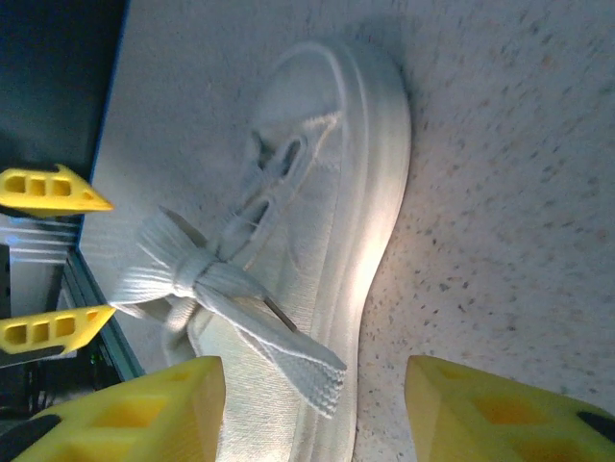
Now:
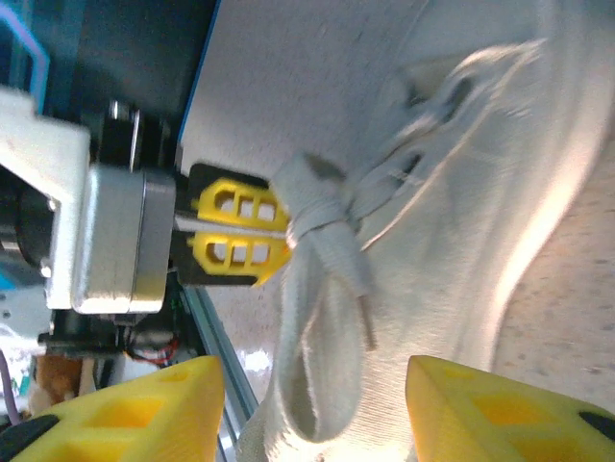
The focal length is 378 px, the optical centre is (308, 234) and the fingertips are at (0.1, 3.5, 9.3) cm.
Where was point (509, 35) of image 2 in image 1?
[321, 107]
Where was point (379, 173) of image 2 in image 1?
[238, 222]
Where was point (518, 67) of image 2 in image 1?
[328, 132]
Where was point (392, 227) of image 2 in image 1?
[251, 265]
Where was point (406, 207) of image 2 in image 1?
[260, 248]
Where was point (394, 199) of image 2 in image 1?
[250, 242]
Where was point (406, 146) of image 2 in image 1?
[258, 197]
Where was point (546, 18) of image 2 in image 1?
[343, 95]
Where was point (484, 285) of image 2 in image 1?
[328, 304]
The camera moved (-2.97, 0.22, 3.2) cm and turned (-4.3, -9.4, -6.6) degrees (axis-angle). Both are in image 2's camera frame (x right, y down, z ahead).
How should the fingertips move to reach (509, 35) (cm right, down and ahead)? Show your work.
Same point in image 1: (321, 107)
Lens distortion: small
With the camera's turn undone = (321, 107) rotated by (4.3, 9.4, 6.6) degrees = (402, 77)
Disparity in x = 402 - 509 = -107 px
Pixels from centre = 402 - 308 = 94 px
Depth = (focal length * move right - pixels from centre * move ahead) / disparity = (378 * (-2.97) - 94 * 3.2) / (-107) = (-1122.66 - 300.8) / (-107) = -1423.46 / (-107) = 13.3 cm
Right of the camera: about 7.2 cm
Down from the camera: about -7.1 cm
Offset = (right, down, depth) - fingertips = (7.2, -7.1, 13.3) - (0.1, 3.5, 9.3) = (7.1, -10.6, 4.0) cm
Would the fingertips close on that exact spot? no
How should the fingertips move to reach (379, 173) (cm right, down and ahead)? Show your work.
Same point in image 1: (238, 222)
Lens distortion: small
With the camera's turn undone = (238, 222) rotated by (4.3, 9.4, 6.6) degrees = (304, 190)
Disparity in x = 304 - 379 = -75 px
Pixels from centre = 304 - 308 = -4 px
Depth = (focal length * move right - pixels from centre * move ahead) / disparity = (378 * (-2.97) - (-4) * 3.2) / (-75) = (-1122.66 - (-12.8)) / (-75) = -1109.86 / (-75) = 14.8 cm
Right of the camera = (x - centre x) * depth / focal length = (379 - 308) * 14.8 / 378 = 2.8 cm
Down from the camera = (y - centre y) * depth / focal length = (173 - 234) * 14.8 / 378 = -2.4 cm
Offset = (right, down, depth) - fingertips = (2.8, -2.4, 14.8) - (0.1, 3.5, 9.3) = (2.7, -5.9, 5.5) cm
Would the fingertips close on that exact spot? no
